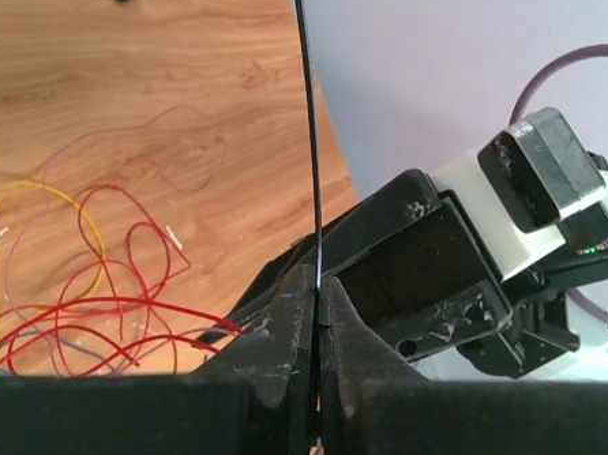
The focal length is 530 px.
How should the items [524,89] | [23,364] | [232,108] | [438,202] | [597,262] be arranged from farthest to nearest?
1. [524,89]
2. [232,108]
3. [23,364]
4. [597,262]
5. [438,202]

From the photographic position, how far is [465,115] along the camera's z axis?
761 mm

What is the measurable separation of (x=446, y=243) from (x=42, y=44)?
36.8cm

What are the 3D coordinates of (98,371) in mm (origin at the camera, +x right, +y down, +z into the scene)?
(-158, 111, 414)

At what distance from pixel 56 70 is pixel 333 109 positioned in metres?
0.486

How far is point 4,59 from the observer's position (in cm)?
39.8

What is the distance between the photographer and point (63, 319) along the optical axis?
400 millimetres

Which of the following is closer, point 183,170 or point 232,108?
point 183,170

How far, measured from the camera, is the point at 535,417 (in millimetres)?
33

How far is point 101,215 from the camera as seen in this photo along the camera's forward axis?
1.454 ft

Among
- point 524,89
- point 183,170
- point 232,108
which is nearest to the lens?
point 183,170

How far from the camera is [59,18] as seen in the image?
0.444 m

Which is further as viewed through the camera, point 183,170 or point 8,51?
point 183,170

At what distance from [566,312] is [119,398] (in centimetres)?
37.6

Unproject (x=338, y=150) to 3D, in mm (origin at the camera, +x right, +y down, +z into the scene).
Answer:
(53, -117, 807)

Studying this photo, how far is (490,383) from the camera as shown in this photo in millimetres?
35

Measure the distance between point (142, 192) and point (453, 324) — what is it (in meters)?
0.339

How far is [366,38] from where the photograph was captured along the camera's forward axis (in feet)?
2.590

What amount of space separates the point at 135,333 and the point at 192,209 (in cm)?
13.8

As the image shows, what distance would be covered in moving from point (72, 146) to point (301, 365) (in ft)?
1.326

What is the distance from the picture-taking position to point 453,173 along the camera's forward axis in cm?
24.4

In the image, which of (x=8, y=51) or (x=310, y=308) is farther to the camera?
(x=8, y=51)

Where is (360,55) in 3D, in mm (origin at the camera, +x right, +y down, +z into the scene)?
(86, -262, 800)
